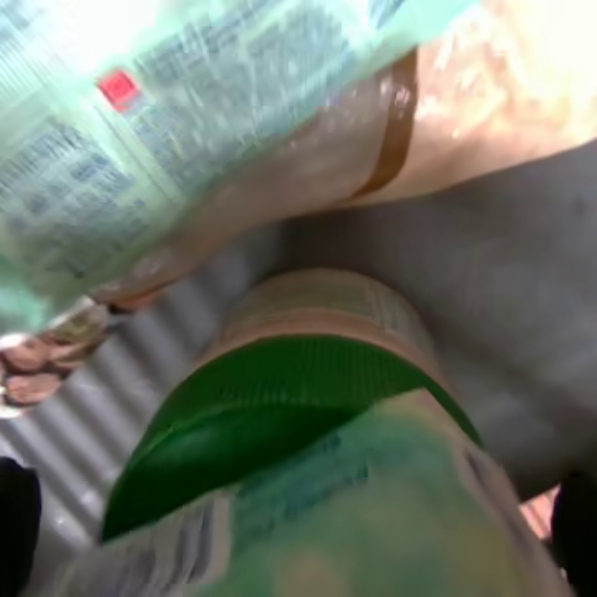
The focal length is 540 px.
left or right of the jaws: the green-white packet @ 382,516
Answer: The answer is right.
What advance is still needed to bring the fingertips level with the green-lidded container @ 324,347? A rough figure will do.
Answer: That'd be 0.01 meters.
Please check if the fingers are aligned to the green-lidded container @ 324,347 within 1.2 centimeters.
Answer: No
